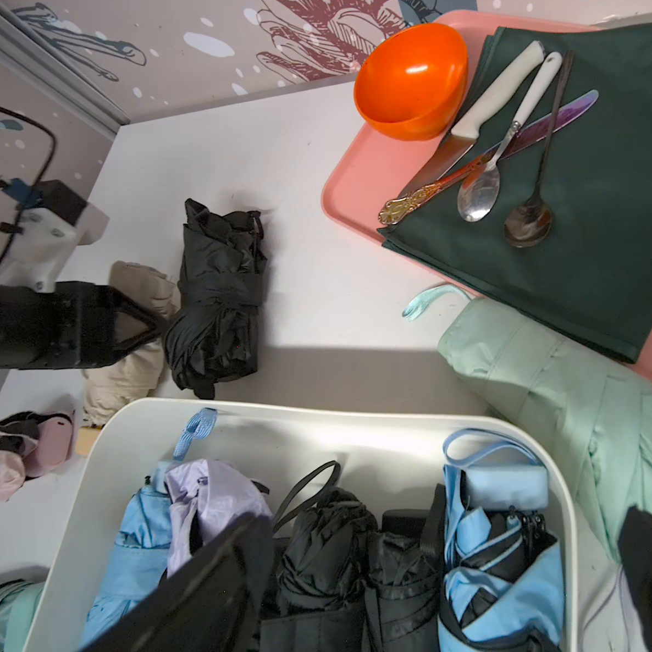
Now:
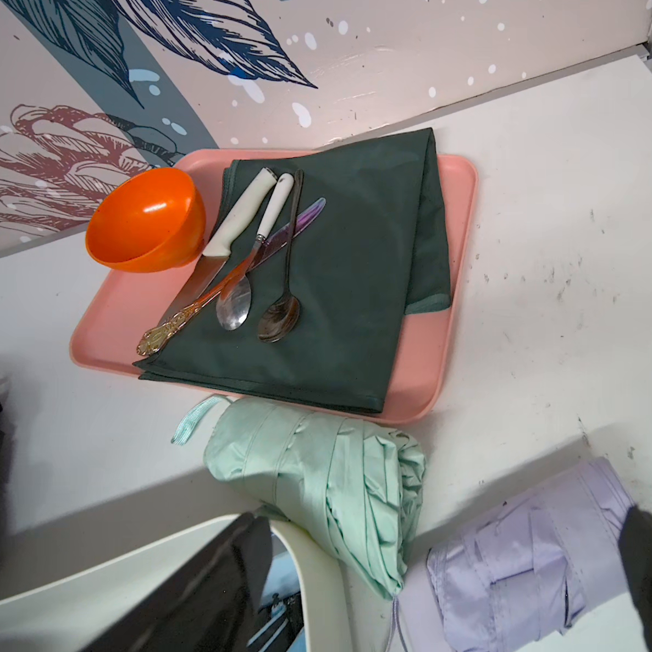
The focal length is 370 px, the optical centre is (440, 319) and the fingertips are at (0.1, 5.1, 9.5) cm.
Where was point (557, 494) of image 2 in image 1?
out of view
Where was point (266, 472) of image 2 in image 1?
[516, 385]
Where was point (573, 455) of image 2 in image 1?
out of view
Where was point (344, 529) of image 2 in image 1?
[604, 480]
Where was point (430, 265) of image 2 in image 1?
out of view
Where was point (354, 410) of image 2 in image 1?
[601, 350]
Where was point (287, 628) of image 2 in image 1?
[523, 545]
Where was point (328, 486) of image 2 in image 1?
[595, 430]
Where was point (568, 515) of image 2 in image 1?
out of view
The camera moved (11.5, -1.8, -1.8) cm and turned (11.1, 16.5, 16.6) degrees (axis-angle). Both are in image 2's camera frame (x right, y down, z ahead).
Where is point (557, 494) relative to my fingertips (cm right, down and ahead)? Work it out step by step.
Match in image 1: out of view, so can't triangulate
Depth by eye ~ 23.0 cm
Right of the camera ~ 7.2 cm
Down from the camera ~ 10.1 cm
From the fingertips = (right, down, depth) - fingertips = (7.2, 10.1, 23.0) - (0.1, 5.1, 9.5) = (7.1, 5.0, 13.5) cm
Between the fingers? no
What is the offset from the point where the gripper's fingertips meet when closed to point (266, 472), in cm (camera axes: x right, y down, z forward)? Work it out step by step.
Match in image 1: (516, 385)
Lens distortion: small
Without the rotation = (516, 385) rotated by (-11.1, -16.5, -16.6) degrees = (437, 449)
Parallax in x = 437 - 266 = 171 px
Pixels from centre = 437 - 440 = -3 px
Depth = (focal length * move right - pixels from centre * move ahead) / parallax = (370 * 11.5 - (-3) * (-1.8)) / 171 = (4255 - 5.4) / 171 = 4249.6 / 171 = 24.9 cm
Right of the camera ~ -11.7 cm
Down from the camera ~ 9.6 cm
From the fingertips = (right, down, depth) - fingertips = (-11.7, 9.6, 24.9) - (0.1, 5.1, 9.5) = (-11.8, 4.5, 15.4) cm
Between the fingers? no
